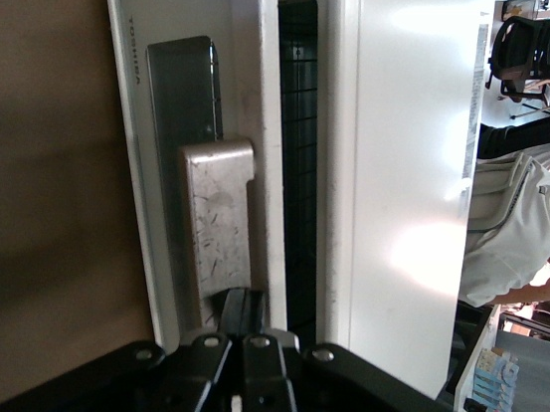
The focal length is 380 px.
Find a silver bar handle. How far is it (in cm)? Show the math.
Position in the image: (219, 214)
Opposite edges: (216, 143), (225, 289)
Size in the image = sqrt((225 - 216)^2 + (289 - 143)^2) = 146 px
Actual size ≈ 5.6 cm
Distance from the camera = focal length * actual size / size in the image = 380 * 5.6 / 146 = 14.6 cm
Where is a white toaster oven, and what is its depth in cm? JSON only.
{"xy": [400, 154], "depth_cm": 19.5}
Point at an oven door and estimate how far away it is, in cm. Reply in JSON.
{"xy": [186, 103], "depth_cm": 21.3}
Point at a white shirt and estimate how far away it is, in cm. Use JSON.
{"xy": [524, 223], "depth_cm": 100.7}
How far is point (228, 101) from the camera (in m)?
0.157
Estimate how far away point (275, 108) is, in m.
0.142
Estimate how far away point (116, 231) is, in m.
0.310
